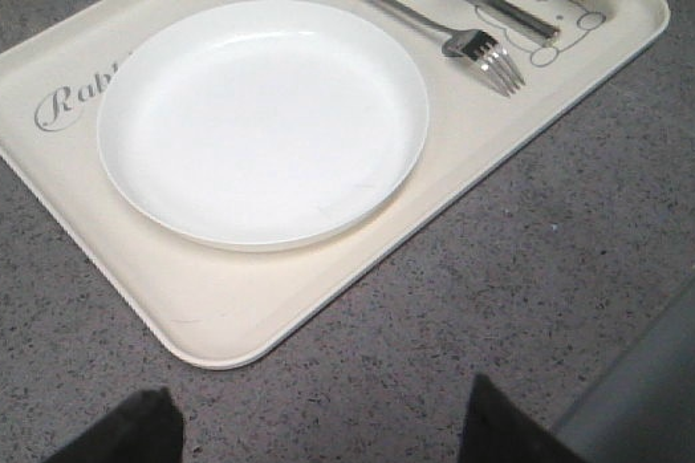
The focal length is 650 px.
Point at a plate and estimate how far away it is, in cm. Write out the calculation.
Location: (261, 122)
Opposite edges: (97, 125), (427, 125)
Apparent size = 427 - 97 = 330 px
True size: about 18.3 cm
Distance = focal length * true size / apparent size = 650 * 18.3 / 330 = 36.0 cm
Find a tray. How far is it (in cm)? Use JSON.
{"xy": [220, 305], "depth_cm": 32.3}
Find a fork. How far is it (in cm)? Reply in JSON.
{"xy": [474, 45], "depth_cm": 39.2}
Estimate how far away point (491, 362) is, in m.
0.30
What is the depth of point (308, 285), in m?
0.33
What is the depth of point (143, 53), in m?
0.39
